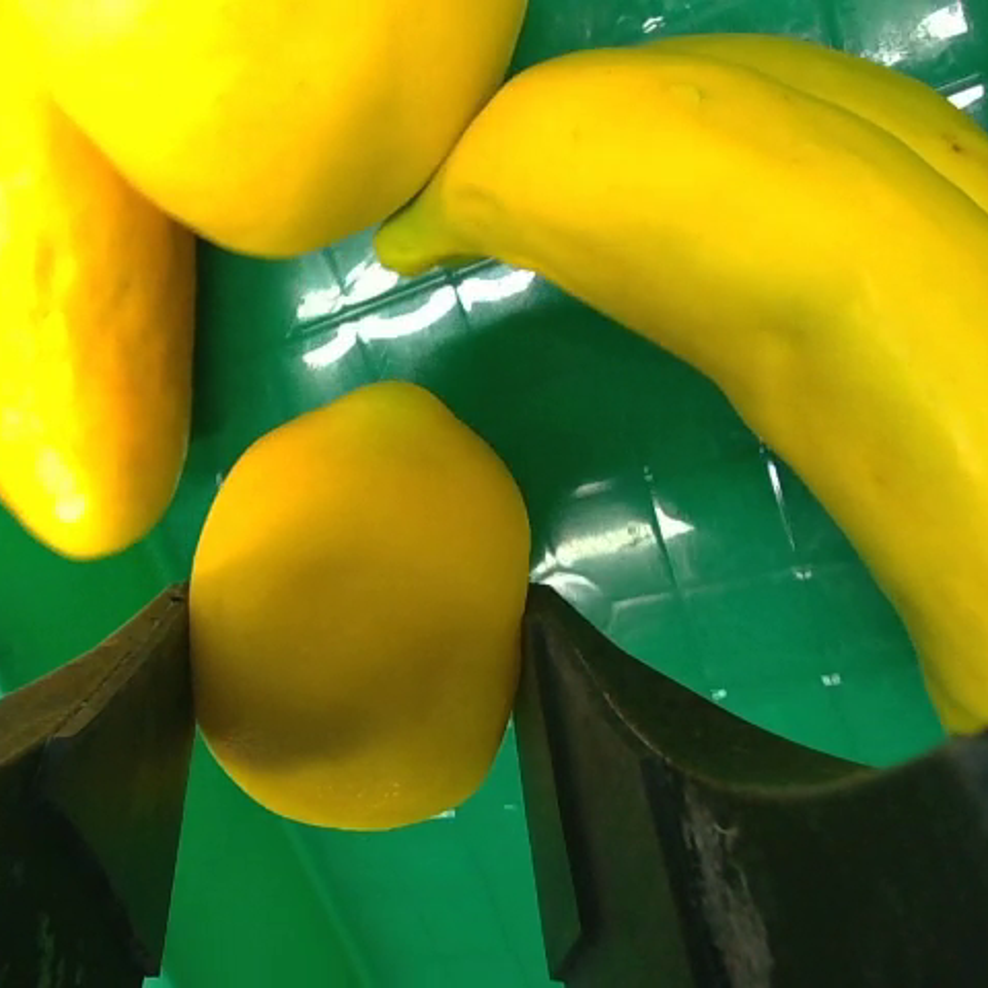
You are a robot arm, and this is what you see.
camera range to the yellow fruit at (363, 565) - 117 millimeters.
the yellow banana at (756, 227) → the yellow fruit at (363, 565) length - 67 millimeters.
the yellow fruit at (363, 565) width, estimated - 52 millimeters.
